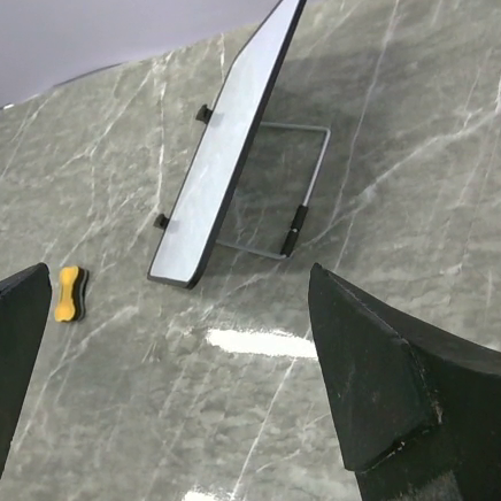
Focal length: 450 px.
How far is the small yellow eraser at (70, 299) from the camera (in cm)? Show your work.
True size ≈ 7.0 cm
Edge pixels: (68, 321), (74, 267)
Apparent size = √((74 − 68)² + (321 − 267)²) = 54 px
Distance = focal length × true size / apparent size = 450 × 7.0 / 54 = 58.3 cm
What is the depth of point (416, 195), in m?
0.413
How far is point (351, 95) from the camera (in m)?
0.487
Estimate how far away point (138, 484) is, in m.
0.463
